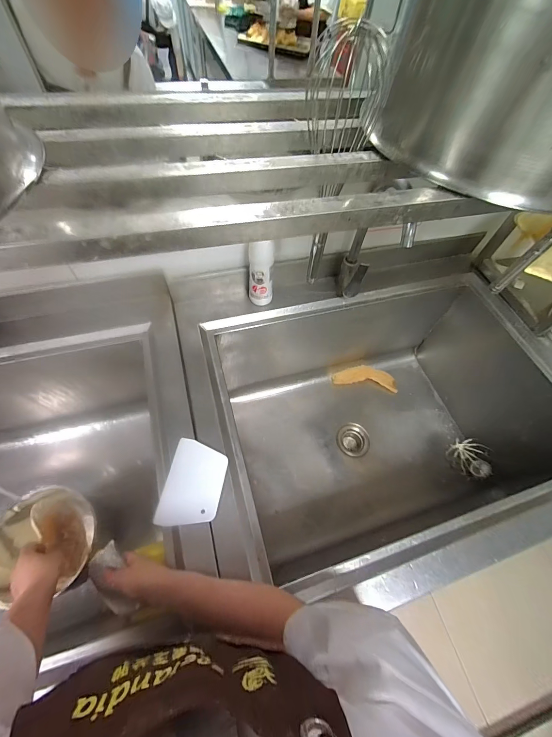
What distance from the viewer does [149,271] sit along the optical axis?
704 millimetres

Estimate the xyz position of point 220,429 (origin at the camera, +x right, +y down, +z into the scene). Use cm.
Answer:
(-11.4, 12.6, 62.2)

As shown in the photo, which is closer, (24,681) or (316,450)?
(24,681)

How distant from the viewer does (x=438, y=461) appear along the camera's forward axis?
106.8 cm

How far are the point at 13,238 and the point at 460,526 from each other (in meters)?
0.763

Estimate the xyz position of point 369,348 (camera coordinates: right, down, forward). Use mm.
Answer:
(358, -77, 1150)

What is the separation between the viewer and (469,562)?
53.5cm

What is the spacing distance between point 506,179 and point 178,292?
659 mm

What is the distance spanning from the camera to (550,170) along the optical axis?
354 mm

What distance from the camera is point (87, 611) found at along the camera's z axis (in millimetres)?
761

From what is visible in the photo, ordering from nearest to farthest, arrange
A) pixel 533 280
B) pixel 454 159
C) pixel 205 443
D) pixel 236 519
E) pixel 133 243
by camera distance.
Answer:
pixel 133 243, pixel 454 159, pixel 236 519, pixel 205 443, pixel 533 280

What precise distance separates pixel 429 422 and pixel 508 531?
58.4 cm

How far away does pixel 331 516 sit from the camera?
3.072ft

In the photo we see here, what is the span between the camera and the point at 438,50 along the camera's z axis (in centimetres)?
32.1

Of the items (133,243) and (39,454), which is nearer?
(133,243)

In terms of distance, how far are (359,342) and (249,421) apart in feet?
1.650

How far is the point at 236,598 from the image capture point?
408 mm

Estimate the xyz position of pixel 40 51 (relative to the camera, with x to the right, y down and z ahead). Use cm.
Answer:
(-51.4, -69.0, 65.3)

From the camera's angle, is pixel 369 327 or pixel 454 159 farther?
pixel 369 327

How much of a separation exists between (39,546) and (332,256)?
92.8 cm

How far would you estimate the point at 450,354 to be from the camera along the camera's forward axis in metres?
1.083

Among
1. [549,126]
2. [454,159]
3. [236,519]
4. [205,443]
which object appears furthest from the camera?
[205,443]

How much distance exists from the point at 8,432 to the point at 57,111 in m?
0.917
